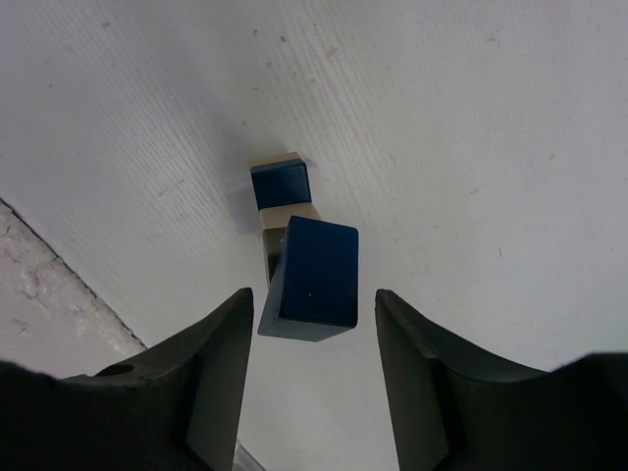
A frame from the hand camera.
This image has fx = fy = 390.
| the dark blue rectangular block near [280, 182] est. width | 29 mm. |
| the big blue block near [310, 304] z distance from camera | 134 mm. |
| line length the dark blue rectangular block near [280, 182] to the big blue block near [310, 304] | 90 mm. |
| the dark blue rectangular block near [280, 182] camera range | 205 mm. |
